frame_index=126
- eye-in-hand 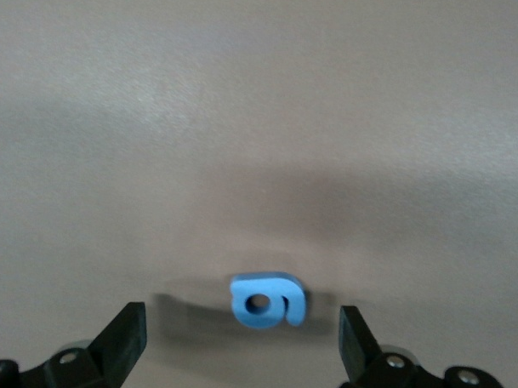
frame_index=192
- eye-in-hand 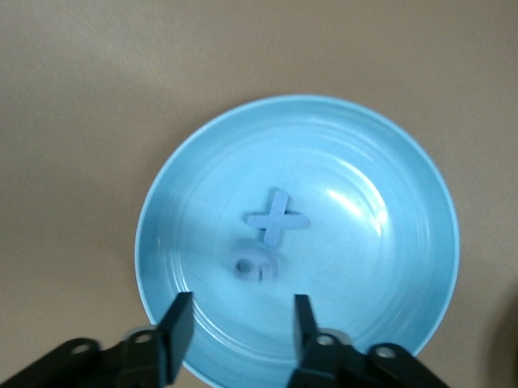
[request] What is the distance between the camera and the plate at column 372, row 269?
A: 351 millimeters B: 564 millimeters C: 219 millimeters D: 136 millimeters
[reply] C
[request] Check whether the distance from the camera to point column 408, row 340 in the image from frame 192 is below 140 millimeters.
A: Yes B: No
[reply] B
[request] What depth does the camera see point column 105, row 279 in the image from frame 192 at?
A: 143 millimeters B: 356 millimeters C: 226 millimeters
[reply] C
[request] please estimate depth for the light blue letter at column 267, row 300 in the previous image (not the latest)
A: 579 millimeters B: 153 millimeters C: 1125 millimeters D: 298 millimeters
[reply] B
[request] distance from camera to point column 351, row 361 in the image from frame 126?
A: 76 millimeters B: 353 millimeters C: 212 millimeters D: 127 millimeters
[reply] D
